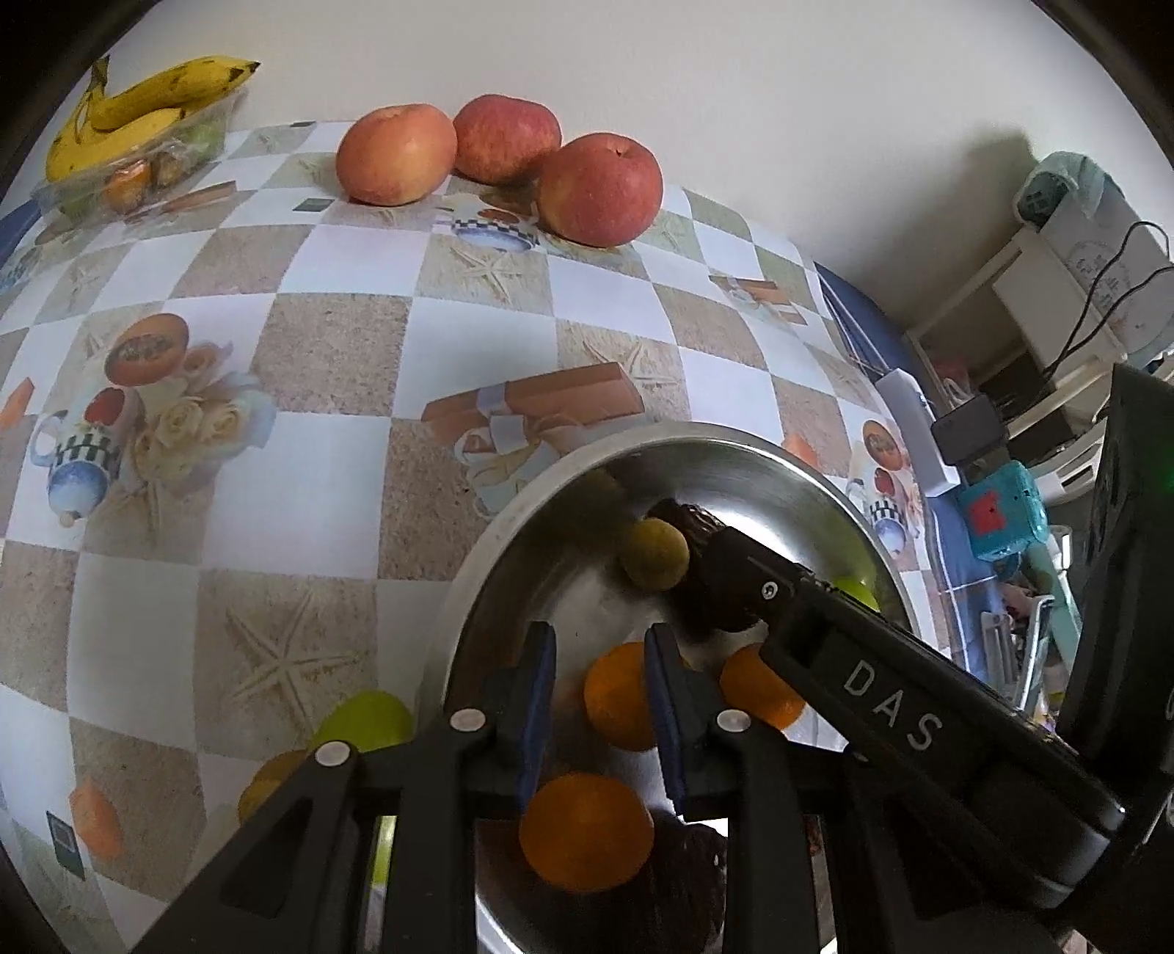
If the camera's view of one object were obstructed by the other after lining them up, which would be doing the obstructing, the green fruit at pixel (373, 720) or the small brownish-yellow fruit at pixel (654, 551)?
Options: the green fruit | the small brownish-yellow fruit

the green fruit

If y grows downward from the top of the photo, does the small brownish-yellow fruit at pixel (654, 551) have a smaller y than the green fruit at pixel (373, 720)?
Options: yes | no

yes

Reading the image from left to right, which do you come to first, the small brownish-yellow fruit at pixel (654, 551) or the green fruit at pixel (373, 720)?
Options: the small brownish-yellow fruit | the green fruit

the green fruit

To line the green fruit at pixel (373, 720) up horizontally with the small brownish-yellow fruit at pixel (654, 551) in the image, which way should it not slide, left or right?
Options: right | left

left

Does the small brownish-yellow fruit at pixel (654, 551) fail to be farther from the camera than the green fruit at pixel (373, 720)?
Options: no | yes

no

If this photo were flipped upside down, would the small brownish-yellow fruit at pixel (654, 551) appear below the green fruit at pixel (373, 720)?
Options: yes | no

yes

